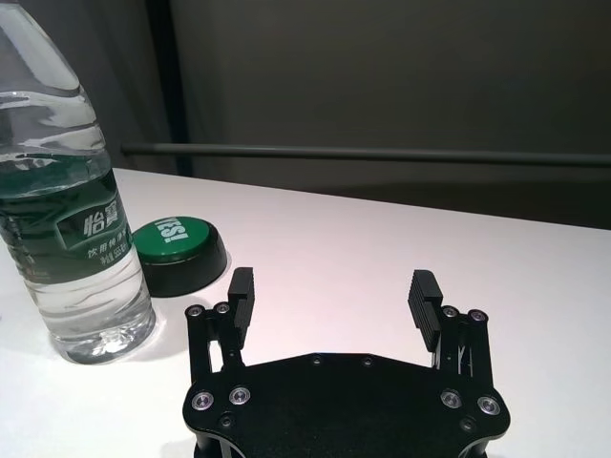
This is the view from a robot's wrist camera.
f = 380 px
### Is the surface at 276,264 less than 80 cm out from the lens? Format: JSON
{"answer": true}

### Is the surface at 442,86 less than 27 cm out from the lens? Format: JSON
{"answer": false}

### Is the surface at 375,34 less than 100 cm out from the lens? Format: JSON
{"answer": true}

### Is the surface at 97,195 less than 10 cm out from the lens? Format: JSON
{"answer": false}

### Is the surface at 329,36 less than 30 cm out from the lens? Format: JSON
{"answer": false}

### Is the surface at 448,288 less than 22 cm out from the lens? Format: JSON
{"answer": false}

